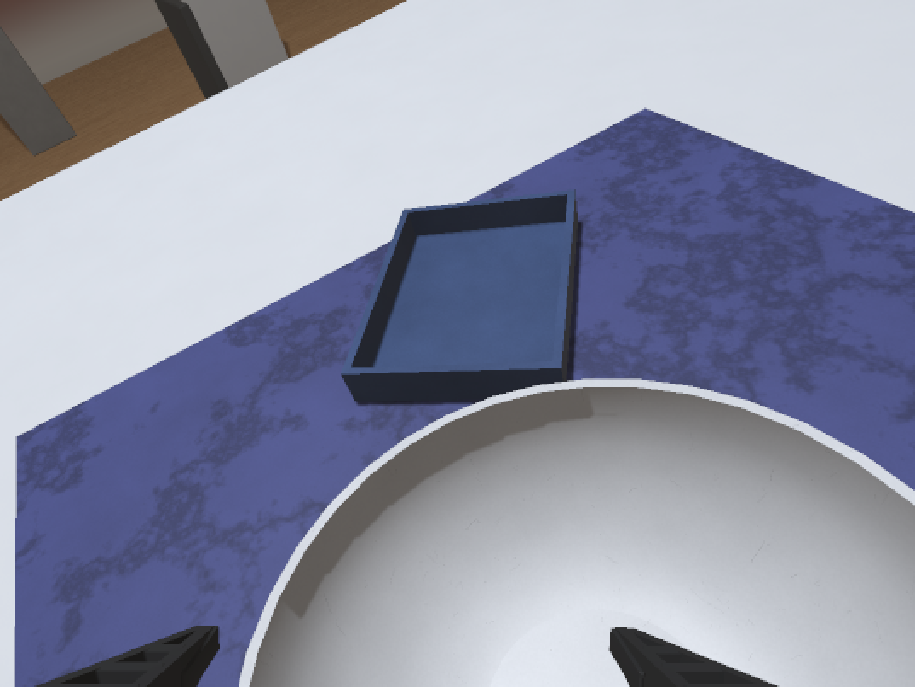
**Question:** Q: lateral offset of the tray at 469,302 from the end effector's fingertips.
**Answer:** 2.4cm to the right.

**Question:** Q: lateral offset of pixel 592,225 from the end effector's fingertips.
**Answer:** 8.9cm to the right.

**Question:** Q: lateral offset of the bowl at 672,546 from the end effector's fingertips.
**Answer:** 7.6cm to the right.

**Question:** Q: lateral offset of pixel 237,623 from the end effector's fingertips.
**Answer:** 6.4cm to the left.

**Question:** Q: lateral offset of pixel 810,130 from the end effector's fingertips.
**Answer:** 20.7cm to the right.

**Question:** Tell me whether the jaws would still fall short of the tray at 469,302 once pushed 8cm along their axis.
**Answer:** yes

